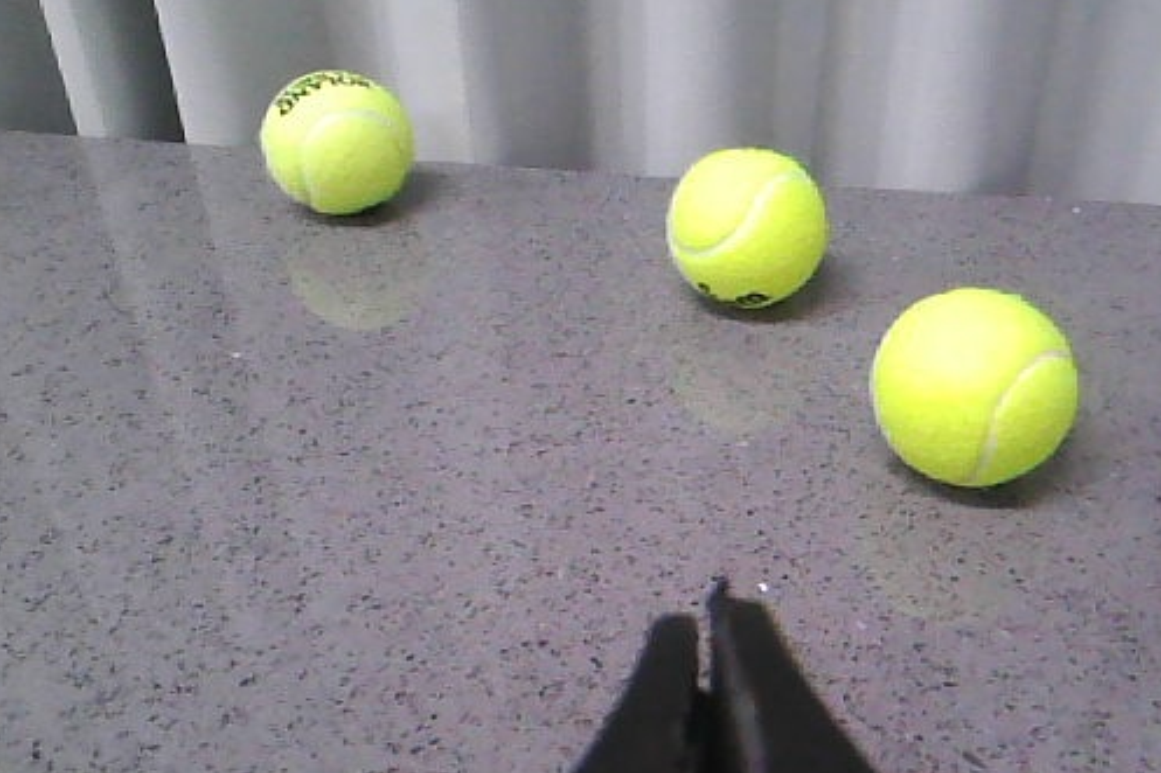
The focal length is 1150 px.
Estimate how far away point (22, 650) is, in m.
0.328
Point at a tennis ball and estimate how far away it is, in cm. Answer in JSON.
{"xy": [975, 372], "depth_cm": 36.0}
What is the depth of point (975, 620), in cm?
34.2
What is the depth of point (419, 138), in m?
0.631
